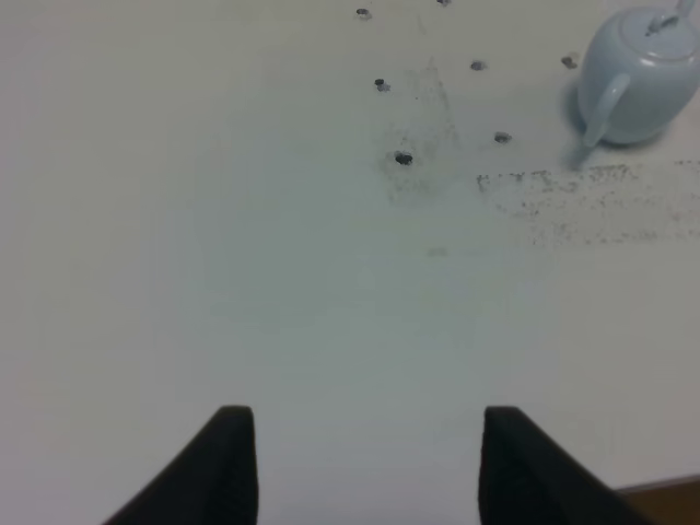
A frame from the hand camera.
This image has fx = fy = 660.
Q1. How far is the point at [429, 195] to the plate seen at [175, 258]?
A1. not in this picture

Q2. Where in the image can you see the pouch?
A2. not in this picture

